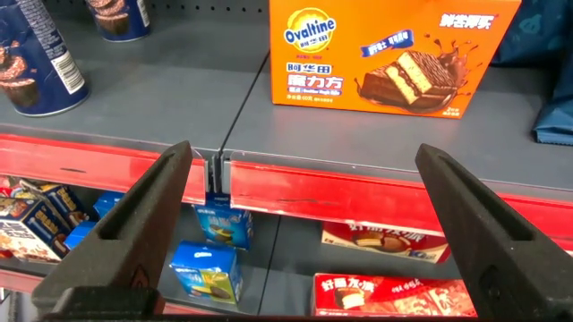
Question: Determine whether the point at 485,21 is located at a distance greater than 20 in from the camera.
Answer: no

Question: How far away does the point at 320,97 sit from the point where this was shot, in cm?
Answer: 28.1 cm

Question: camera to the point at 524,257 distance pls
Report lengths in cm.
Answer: 7.0 cm

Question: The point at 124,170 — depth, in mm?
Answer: 259 mm

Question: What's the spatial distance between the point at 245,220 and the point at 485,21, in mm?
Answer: 493 mm

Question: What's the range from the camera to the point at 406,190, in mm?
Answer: 227 mm

